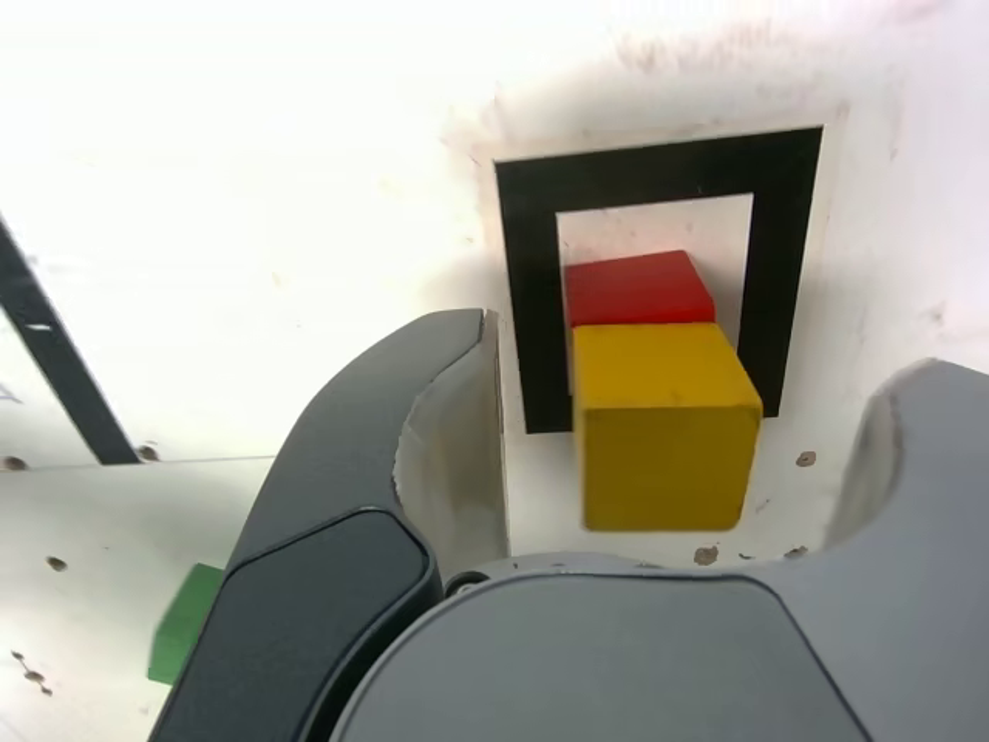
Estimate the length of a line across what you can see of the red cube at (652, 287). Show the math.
Real span ≈ 4.0 cm
Edges: (567, 292), (704, 285)
Apparent span = √((704 − 567)² + (292 − 285)²) = 137 px
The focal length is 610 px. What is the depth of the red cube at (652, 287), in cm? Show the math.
Depth = focal length × real span / apparent span = 610 × 4.0 / 137 = 17.8 cm
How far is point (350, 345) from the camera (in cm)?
22.5
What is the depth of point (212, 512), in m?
0.28
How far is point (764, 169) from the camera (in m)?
0.18
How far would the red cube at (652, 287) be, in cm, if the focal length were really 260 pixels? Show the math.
Depth = focal length × real span / apparent span = 260 × 4.0 / 137 = 7.6 cm
